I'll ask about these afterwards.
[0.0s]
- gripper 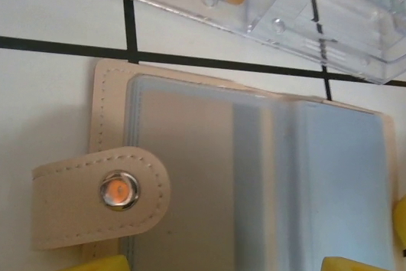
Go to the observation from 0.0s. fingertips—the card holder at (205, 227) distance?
2.1 centimeters

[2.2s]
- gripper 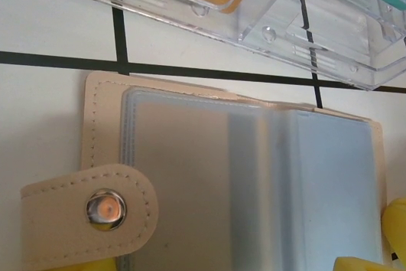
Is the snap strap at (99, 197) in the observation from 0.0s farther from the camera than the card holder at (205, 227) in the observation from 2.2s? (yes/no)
no

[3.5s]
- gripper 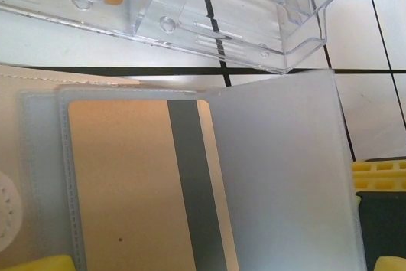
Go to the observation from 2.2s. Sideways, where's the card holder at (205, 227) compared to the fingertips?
left: 0.7 centimeters

